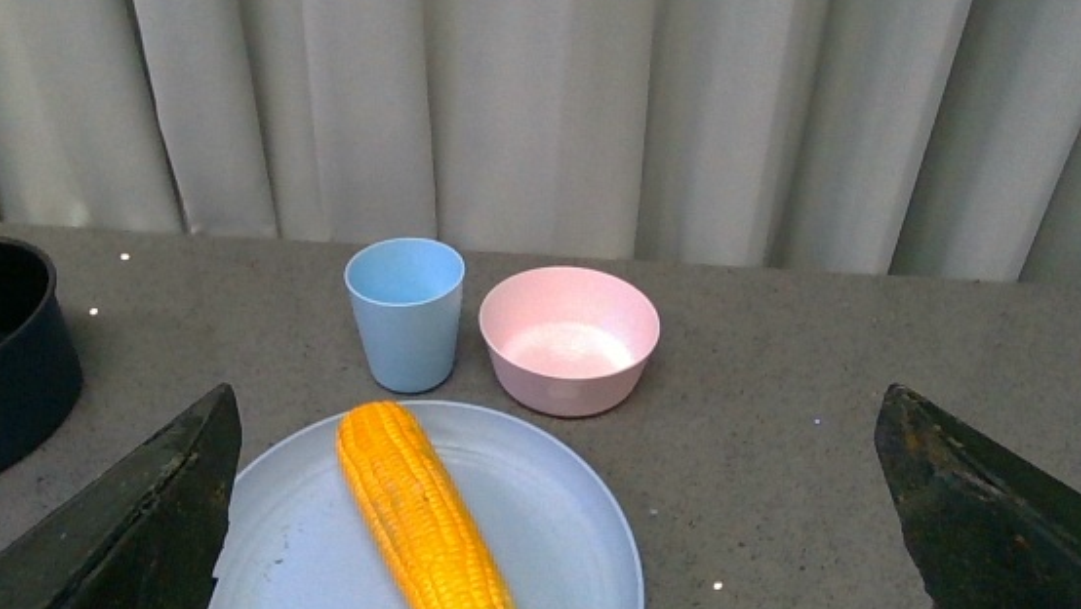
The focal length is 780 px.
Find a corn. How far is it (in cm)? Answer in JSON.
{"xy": [410, 504], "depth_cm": 37.9}
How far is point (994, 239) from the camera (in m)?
0.627
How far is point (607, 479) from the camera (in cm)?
46.0
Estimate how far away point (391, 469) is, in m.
0.399
